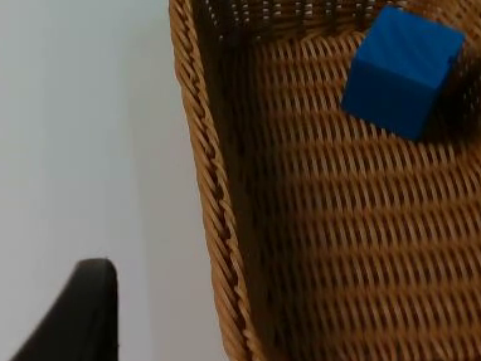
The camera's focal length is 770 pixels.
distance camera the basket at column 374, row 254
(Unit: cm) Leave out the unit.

42.6

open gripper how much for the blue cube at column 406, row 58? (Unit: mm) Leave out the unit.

49

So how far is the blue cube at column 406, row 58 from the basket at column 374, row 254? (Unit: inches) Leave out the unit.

4.4

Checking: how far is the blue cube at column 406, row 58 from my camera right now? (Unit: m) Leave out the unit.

0.445

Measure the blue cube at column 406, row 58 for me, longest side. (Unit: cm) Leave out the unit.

6.9

